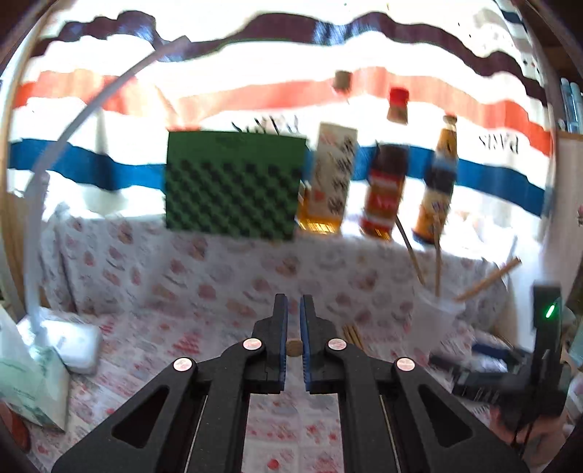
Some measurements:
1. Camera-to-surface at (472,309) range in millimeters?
It's 360 mm away.
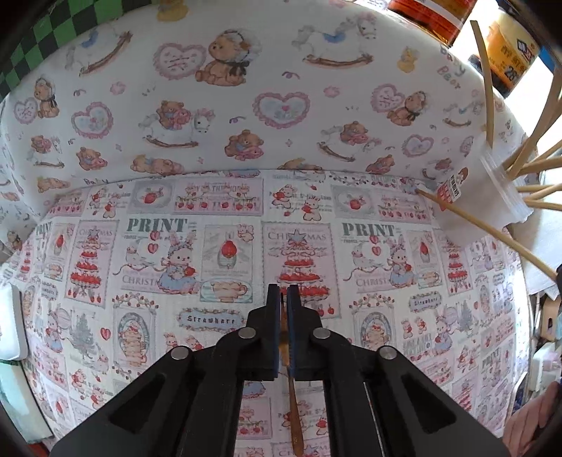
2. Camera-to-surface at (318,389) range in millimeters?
It's 117 mm away.
